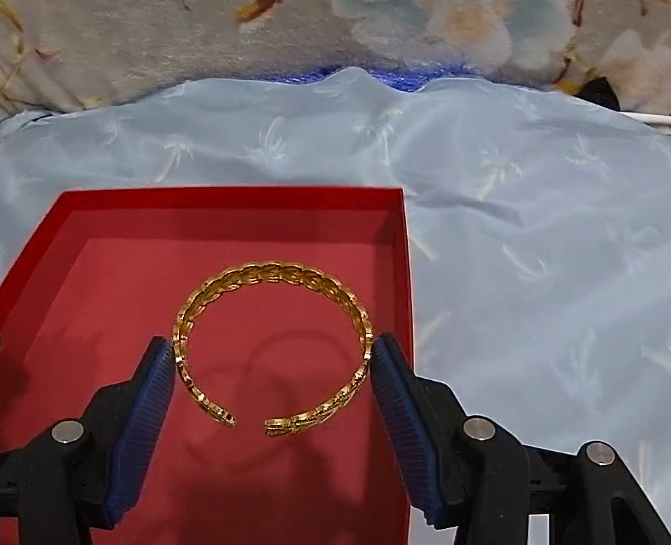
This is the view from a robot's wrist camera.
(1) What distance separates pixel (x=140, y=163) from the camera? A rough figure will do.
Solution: 35 cm from the camera.
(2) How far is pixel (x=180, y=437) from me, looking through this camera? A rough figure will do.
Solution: Estimated at 21 cm.
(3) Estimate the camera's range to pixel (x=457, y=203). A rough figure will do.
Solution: It's 30 cm away.
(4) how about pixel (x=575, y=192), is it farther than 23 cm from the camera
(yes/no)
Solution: yes
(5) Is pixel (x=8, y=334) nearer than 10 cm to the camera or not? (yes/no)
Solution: no
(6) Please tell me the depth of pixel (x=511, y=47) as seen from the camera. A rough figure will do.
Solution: Roughly 35 cm.
